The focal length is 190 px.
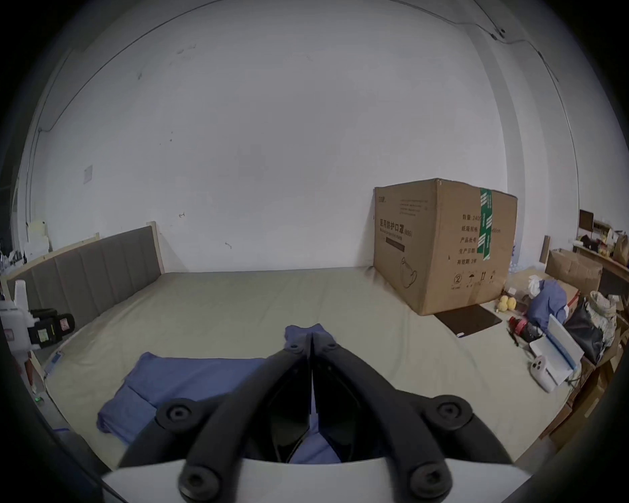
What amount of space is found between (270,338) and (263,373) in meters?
0.538

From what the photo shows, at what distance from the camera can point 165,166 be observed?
96.3 centimetres

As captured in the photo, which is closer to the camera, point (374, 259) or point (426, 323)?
point (426, 323)

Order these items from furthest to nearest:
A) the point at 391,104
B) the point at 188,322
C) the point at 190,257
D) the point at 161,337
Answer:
the point at 190,257 > the point at 391,104 > the point at 188,322 > the point at 161,337

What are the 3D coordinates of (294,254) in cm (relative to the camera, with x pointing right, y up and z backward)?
(-12.1, -1.8, -115.5)

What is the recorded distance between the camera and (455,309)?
614mm

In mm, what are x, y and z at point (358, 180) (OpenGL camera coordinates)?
(259, 420, -1054)

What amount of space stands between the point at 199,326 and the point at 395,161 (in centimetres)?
130.4

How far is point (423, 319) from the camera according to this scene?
1.946 feet

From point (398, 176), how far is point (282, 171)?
27.62 inches

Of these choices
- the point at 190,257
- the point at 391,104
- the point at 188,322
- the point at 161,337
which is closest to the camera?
the point at 161,337

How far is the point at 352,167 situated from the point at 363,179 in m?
0.094

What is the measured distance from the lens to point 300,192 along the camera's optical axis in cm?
106.3

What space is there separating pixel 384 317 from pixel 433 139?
116.7 cm

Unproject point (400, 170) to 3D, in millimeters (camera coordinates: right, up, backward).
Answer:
(529, 500, -1032)

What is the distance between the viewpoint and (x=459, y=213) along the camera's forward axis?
52.2cm

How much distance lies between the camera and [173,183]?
100.0 centimetres

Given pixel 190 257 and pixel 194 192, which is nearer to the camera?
pixel 194 192

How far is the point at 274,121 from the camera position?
3.082 feet

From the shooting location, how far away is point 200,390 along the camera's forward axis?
0.311 m

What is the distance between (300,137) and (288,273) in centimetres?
79.2

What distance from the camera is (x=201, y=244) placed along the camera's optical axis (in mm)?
1117
